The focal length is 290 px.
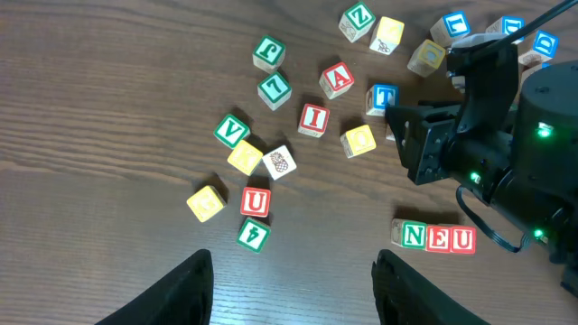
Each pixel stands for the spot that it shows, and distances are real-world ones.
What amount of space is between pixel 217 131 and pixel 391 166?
0.22m

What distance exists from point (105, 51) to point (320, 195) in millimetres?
321

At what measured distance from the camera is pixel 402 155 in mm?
310

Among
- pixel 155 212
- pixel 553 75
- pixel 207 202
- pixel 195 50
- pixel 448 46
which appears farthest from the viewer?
pixel 448 46

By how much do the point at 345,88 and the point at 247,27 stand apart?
150 mm

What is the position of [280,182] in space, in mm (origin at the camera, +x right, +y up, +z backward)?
(-13, -25, -362)

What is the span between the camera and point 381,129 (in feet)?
1.24

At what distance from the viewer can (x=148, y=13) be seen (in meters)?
0.37

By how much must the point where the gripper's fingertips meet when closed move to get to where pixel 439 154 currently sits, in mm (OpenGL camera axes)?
(138, 41, -175)

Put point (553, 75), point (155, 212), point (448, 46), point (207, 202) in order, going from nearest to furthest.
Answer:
point (553, 75) < point (207, 202) < point (155, 212) < point (448, 46)

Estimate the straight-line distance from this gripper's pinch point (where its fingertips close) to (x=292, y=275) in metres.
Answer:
0.28

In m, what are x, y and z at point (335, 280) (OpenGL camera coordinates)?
(0.054, -0.143, -0.356)

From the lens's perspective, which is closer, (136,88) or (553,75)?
(553,75)

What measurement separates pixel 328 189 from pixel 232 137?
0.13 meters

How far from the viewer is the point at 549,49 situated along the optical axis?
0.38 metres

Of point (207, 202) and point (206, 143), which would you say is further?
point (206, 143)

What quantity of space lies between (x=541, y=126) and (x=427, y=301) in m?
0.15

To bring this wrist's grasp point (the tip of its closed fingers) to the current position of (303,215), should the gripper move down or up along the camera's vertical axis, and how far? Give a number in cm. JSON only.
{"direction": "down", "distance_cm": 3.1}

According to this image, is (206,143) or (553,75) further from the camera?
(206,143)

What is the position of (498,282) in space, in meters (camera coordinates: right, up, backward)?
(0.266, -0.153, -0.372)

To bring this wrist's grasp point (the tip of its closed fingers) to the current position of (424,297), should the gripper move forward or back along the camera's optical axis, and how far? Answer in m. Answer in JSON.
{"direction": "back", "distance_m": 0.032}

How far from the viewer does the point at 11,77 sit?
349mm

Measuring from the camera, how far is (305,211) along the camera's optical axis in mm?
361

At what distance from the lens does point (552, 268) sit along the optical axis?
0.38 metres

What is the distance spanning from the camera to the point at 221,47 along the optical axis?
373mm

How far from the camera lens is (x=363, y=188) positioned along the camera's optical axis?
370 mm

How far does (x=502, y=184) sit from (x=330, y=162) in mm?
187
